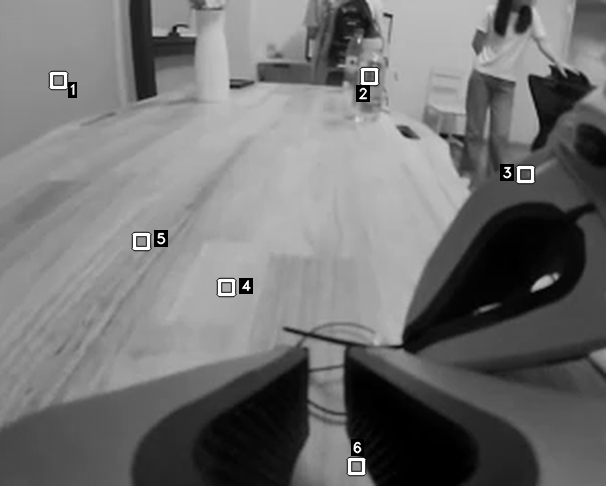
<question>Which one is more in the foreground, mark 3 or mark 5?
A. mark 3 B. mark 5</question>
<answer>A</answer>
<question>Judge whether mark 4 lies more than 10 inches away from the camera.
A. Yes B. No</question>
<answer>B</answer>
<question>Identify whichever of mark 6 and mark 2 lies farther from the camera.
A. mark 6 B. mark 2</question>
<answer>B</answer>
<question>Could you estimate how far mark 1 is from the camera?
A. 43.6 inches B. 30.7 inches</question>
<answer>B</answer>
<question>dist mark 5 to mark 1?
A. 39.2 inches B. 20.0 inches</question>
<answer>A</answer>
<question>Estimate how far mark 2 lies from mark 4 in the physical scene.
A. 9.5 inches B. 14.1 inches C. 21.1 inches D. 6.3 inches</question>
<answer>C</answer>
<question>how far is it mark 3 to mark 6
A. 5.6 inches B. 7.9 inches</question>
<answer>A</answer>
